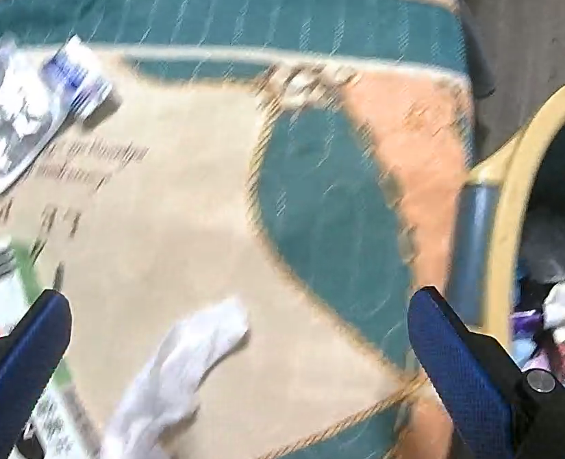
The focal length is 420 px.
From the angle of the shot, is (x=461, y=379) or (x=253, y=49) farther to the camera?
(x=253, y=49)

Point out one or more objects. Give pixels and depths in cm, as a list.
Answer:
- crumpled white tissue (163, 410): 17.5 cm

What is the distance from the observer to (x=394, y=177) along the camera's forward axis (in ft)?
0.667

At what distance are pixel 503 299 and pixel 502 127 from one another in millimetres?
377

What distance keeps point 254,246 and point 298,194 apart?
0.110 feet

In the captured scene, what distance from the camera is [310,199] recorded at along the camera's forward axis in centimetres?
20.4

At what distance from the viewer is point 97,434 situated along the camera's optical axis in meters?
0.183

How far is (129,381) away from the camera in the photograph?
0.190 m

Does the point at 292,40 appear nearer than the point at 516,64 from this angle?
Yes

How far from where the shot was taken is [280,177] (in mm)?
206

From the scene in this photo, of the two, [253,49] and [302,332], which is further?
[253,49]

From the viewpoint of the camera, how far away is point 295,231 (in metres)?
0.202

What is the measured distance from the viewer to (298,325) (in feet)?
0.638

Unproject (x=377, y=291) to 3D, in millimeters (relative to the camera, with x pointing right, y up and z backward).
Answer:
(45, -30, -195)

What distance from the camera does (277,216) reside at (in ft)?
0.667

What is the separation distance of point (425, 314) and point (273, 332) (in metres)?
0.099

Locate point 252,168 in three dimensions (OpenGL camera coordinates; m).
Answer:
(-0.015, 0.030, -0.208)

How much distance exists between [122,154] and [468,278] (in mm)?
183
